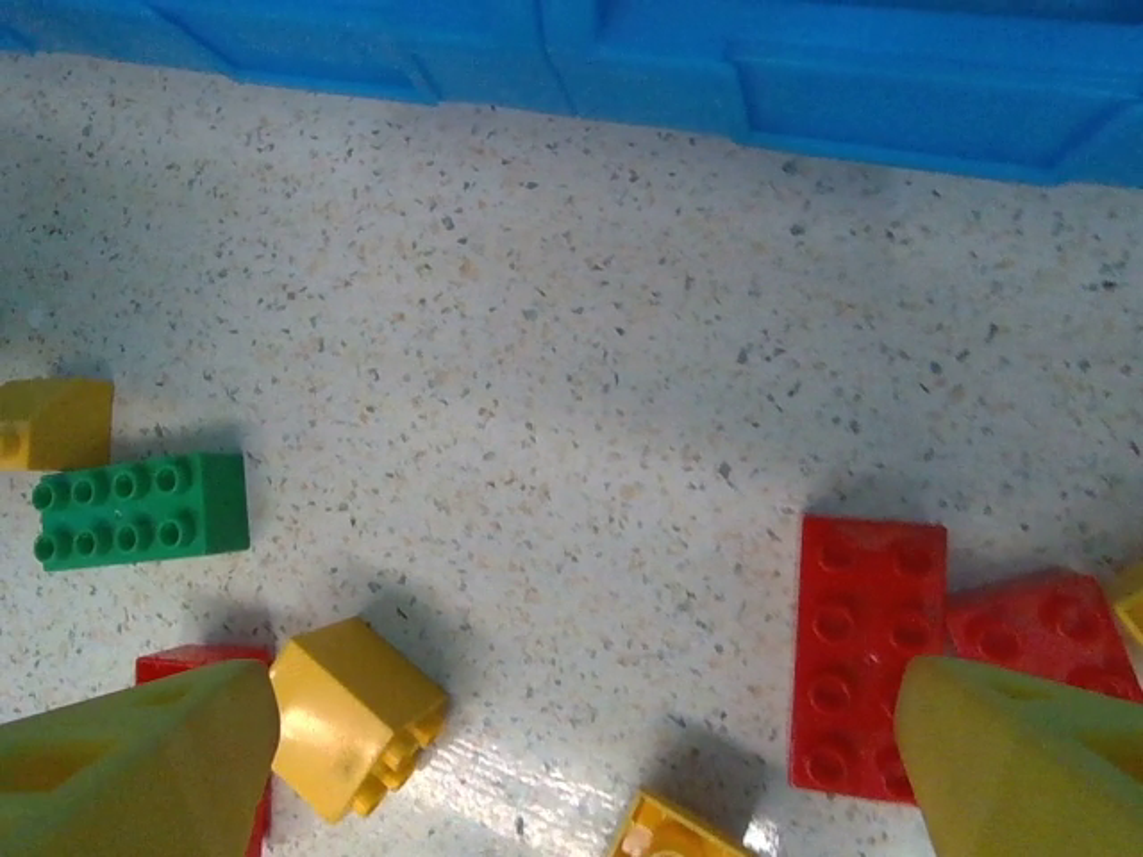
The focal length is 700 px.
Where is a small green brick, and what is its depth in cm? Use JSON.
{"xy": [175, 507], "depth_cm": 21.2}
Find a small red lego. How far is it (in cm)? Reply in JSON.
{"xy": [870, 584], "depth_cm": 16.0}
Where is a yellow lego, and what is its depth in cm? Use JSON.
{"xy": [359, 709], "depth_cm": 17.7}
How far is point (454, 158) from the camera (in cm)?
21.5
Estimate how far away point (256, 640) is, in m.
0.222
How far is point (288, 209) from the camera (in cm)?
23.0
